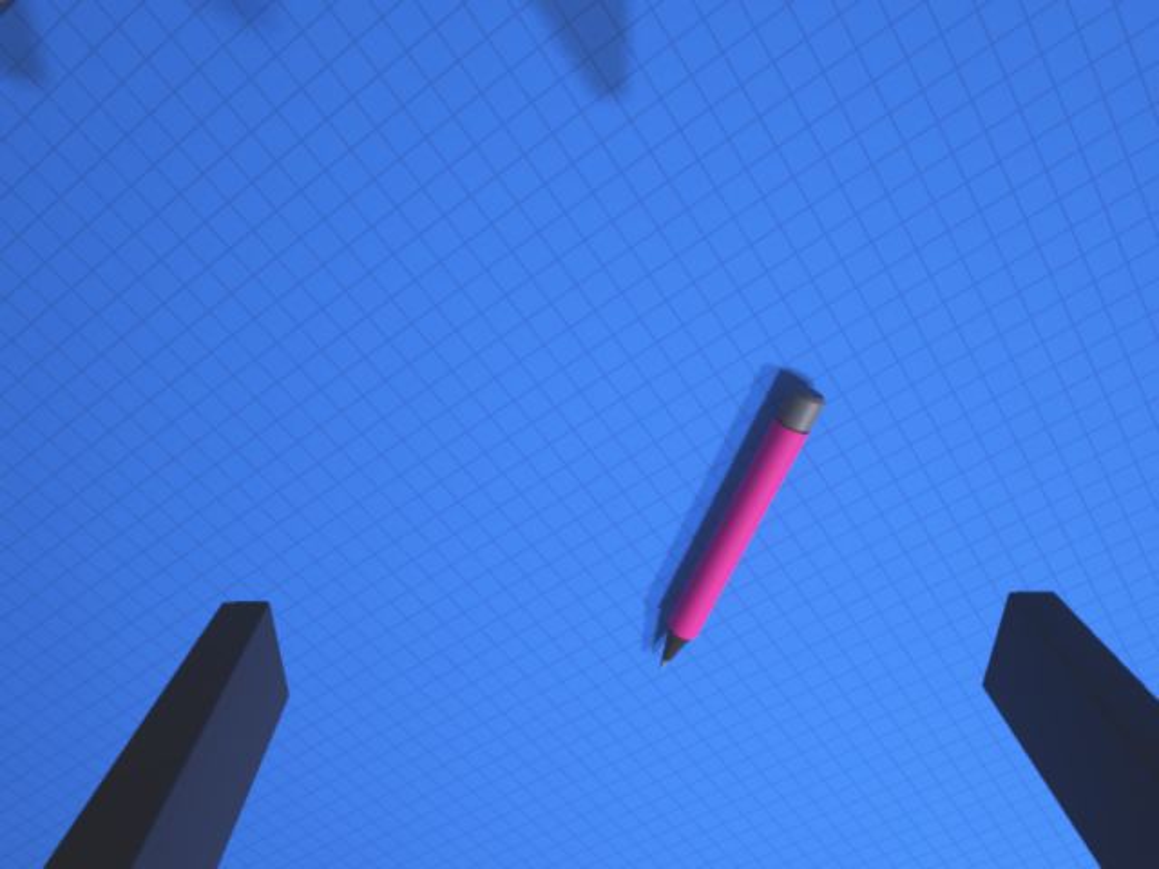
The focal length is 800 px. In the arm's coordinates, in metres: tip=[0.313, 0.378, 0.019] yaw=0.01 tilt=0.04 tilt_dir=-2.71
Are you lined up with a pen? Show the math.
Pen: at (743, 515)
Spot straight below the gripper: (617, 348)
Error right in the image ≈ 0.036 m
Error up in the image ≈ -0.045 m
Image right, in the arm's axes = (cos(yaw), sin(yaw)) = (cos(0.01), sin(0.01)) = (1.000, 0.010)
Image up, in the arm's axes = (-sin(yaw), cos(yaw)) = (-0.010, 1.000)
Move = error right × image right + error up × image up = 0.036 × (1.000, 0.010) + (-0.045) × (-0.010, 1.000) = (0.036, -0.045) m
Target = tip + move = (0.313, 0.378) + (0.036, -0.045) = (0.349, 0.333) m
Length of the move = √(0.036² + (-0.045)²) = 0.058 m
Lined up (within 0.02 m)? 0.058 ≥ 0.02, so no
